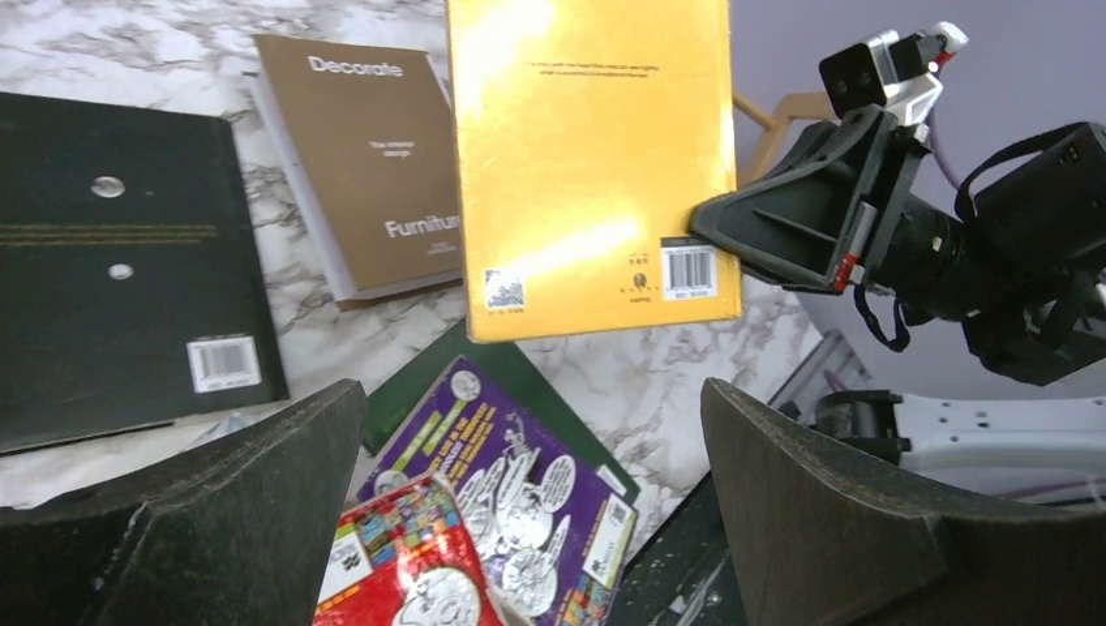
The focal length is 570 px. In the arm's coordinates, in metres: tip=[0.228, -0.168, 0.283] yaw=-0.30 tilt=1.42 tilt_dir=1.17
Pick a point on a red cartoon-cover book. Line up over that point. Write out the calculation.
Red cartoon-cover book: pixel (404, 579)
Going straight down, the gripper lands at: (302, 531)
Error right in the picture ≈ 0.044 m
Error up in the picture ≈ -0.028 m
Picture right, in the arm's axes = (cos(yaw), sin(yaw)) = (cos(-0.30), sin(-0.30)) = (0.955, -0.296)
Picture up, in the arm's axes = (-sin(yaw), cos(yaw)) = (0.296, 0.955)
Move = error right × picture right + error up × picture up = 0.044 × (0.955, -0.296) + (-0.028) × (0.296, 0.955) = (0.034, -0.040) m
New position = tip + move = (0.228, -0.168) + (0.034, -0.040) = (0.262, -0.208) m
Length of the move = √(0.034² + (-0.040)²) = 0.052 m
Lined up to begin with (within 0.02 m)? 0.052 ≥ 0.02, so no
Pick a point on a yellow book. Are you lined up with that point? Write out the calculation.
Yellow book: pixel (592, 114)
Going straight down, the gripper lands at: (302, 531)
Error right in the picture ≈ 0.049 m
Error up in the picture ≈ 0.167 m
Picture right, in the arm's axes = (cos(yaw), sin(yaw)) = (cos(-0.30), sin(-0.30)) = (0.955, -0.296)
Picture up, in the arm's axes = (-sin(yaw), cos(yaw)) = (0.296, 0.955)
Move = error right × picture right + error up × picture up = 0.049 × (0.955, -0.296) + 0.167 × (0.296, 0.955) = (0.096, 0.145) m
New position = tip + move = (0.228, -0.168) + (0.096, 0.145) = (0.324, -0.023) m
Length of the move = √(0.096² + 0.145²) = 0.174 m
Lined up (within 0.02 m)? 0.174 ≥ 0.02, so no
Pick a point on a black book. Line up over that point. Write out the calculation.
Black book: pixel (140, 335)
Going straight down, the gripper lands at: (302, 531)
Error right in the picture ≈ -0.111 m
Error up in the picture ≈ 0.096 m
Picture right, in the arm's axes = (cos(yaw), sin(yaw)) = (cos(-0.30), sin(-0.30)) = (0.955, -0.296)
Picture up, in the arm's axes = (-sin(yaw), cos(yaw)) = (0.296, 0.955)
Move = error right × picture right + error up × picture up = -0.111 × (0.955, -0.296) + 0.096 × (0.296, 0.955) = (-0.078, 0.125) m
New position = tip + move = (0.228, -0.168) + (-0.078, 0.125) = (0.150, -0.043) m
Length of the move = √((-0.078)² + 0.125²) = 0.147 m
Lined up to begin with (within 0.02 m)? 0.147 ≥ 0.02, so no
